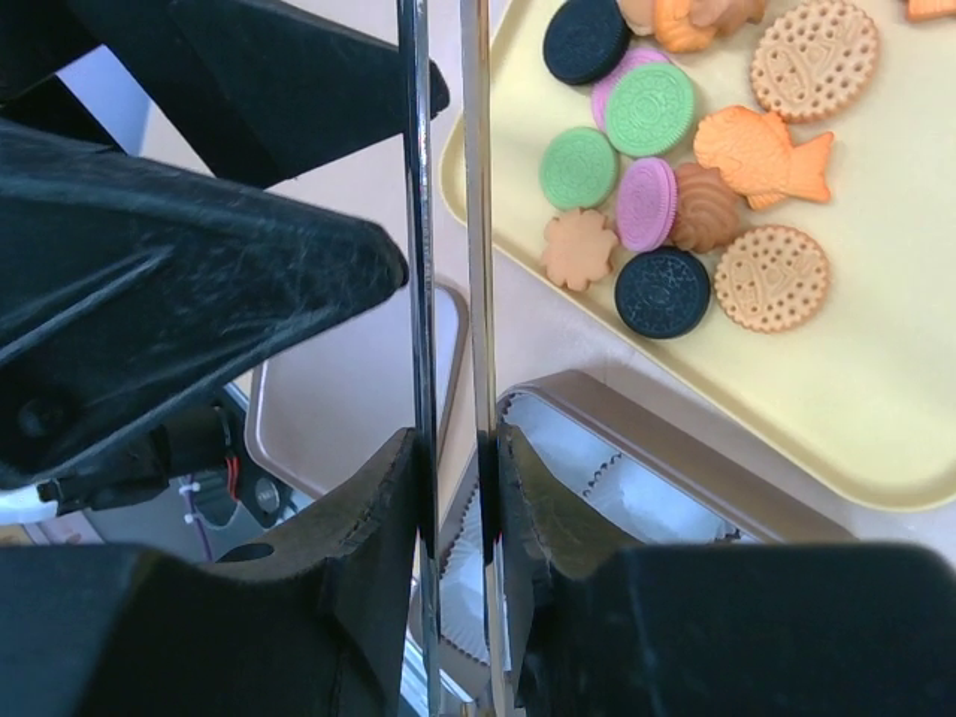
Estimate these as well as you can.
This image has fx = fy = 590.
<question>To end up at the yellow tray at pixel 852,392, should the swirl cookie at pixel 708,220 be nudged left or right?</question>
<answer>right</answer>
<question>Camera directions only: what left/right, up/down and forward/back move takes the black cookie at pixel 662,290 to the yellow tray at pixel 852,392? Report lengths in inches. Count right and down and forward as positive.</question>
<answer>+3.0, +1.9, -1.2</answer>
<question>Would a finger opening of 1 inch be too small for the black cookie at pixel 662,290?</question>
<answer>yes</answer>
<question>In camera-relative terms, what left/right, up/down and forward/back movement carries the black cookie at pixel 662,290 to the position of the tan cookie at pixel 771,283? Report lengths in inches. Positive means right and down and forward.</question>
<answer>+1.7, +0.0, -1.0</answer>
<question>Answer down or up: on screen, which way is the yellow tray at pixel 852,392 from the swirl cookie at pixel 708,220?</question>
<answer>down</answer>
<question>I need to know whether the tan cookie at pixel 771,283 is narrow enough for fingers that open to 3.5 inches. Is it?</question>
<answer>yes</answer>
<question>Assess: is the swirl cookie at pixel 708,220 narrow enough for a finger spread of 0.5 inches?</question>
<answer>no</answer>
